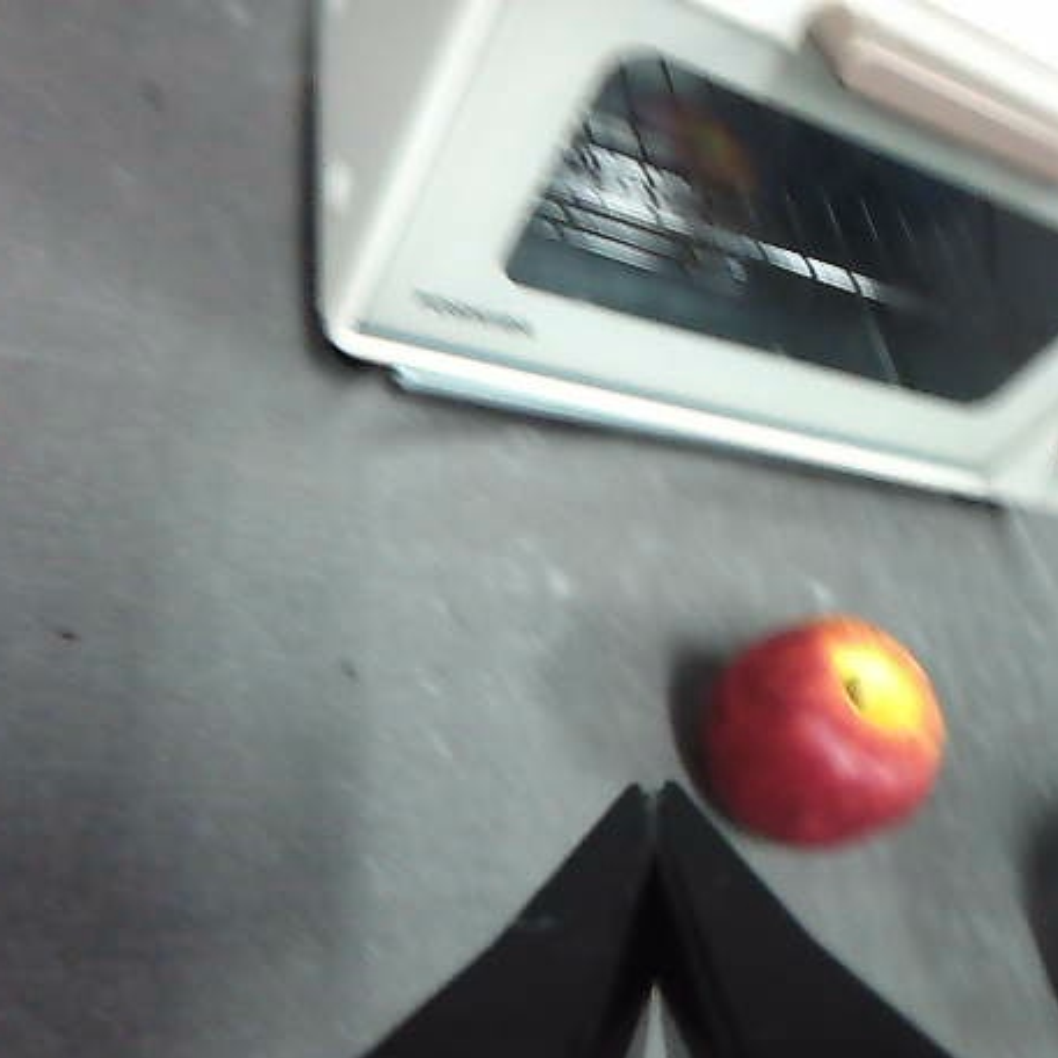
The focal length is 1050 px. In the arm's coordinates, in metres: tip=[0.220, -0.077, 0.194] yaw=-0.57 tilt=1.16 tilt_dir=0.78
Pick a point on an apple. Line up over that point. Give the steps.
Apple: pixel (827, 729)
Spot straight below the gripper: below the image
Error right in the image ≈ 0.114 m
Error up in the image ≈ 0.116 m
Image right, in the arm's axes = (cos(yaw), sin(yaw)) = (cos(-0.57), sin(-0.57)) = (0.842, -0.540)
Image up, in the arm's axes = (-sin(yaw), cos(yaw)) = (0.540, 0.842)
Move = error right · image right + error up · image up = 0.114 · (0.842, -0.540) + 0.116 · (0.540, 0.842) = (0.159, 0.036) m
Target = tip + move = (0.220, -0.077) + (0.159, 0.036) = (0.379, -0.041) m
Length of the move = √(0.159² + 0.036²) = 0.163 m
Lined up before moving (within 0.02 m)? 0.163 ≥ 0.02, so no
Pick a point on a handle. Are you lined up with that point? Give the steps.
Handle: pixel (882, 68)
Spot straight below the gripper: below the image
Error right in the image ≈ 0.050 m
Error up in the image ≈ 0.208 m
Image right, in the arm's axes = (cos(yaw), sin(yaw)) = (cos(-0.57), sin(-0.57)) = (0.842, -0.540)
Image up, in the arm's axes = (-sin(yaw), cos(yaw)) = (0.540, 0.842)
Move = error right · image right + error up · image up = 0.050 · (0.842, -0.540) + 0.208 · (0.540, 0.842) = (0.154, 0.148) m
Target = tip + move = (0.220, -0.077) + (0.154, 0.148) = (0.374, 0.071) m
Length of the move = √(0.154² + 0.148²) = 0.214 m
Lined up (within 0.02 m)? 0.214 ≥ 0.02, so no
